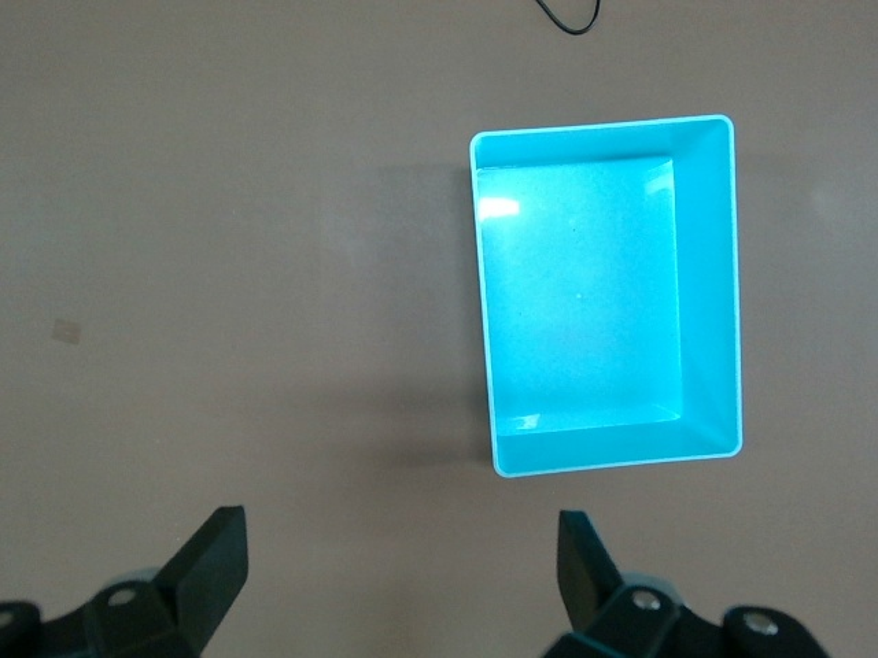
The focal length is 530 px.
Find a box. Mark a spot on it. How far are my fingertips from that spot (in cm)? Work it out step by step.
Where the fingertips would meet: pixel (407, 524), depth ≈ 16.4 cm
Box: pixel (707, 294), depth ≈ 53.9 cm
Forward = object depth − fingertip depth = 53.9 − 16.4 = 37.5 cm
Right of the fingertips ≈ 28.1 cm
Down from the fingertips ≈ -9.8 cm
Distance = √(forward² + right² + down²) = √(37.5² + 28.1² + (-9.8)²) = 47.9 cm
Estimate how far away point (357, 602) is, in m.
0.615
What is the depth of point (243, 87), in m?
0.562
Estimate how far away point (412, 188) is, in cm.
57.5
